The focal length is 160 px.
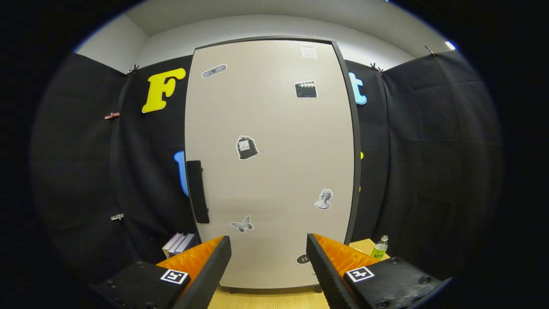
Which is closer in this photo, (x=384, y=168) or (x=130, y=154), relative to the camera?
(x=130, y=154)

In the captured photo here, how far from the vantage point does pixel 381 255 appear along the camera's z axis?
433 millimetres

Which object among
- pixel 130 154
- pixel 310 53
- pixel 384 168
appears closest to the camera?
pixel 310 53

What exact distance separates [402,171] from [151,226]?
5.221ft

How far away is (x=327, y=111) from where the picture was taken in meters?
0.29

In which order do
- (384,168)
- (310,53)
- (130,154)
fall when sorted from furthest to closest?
(384,168) > (130,154) > (310,53)

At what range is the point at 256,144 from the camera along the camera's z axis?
0.28m

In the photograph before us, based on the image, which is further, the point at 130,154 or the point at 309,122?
the point at 130,154

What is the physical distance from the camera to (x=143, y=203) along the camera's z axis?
666 millimetres

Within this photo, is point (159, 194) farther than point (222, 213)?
Yes

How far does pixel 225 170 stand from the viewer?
285mm

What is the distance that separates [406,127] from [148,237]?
5.901 feet

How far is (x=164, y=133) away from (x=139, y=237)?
2.447 feet

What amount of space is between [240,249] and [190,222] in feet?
1.95

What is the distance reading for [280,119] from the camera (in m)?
0.29

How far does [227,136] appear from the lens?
0.937ft

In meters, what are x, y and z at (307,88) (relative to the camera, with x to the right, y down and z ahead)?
(0.062, -0.145, 0.285)

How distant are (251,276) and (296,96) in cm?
47.6

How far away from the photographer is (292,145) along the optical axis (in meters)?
0.29

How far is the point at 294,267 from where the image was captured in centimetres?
29.5

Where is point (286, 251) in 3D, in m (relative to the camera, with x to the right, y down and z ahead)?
(0.027, 0.234, 0.291)

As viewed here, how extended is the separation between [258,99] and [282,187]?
18.8cm

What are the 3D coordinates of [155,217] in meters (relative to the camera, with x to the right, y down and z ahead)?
(-0.668, 0.391, 0.681)
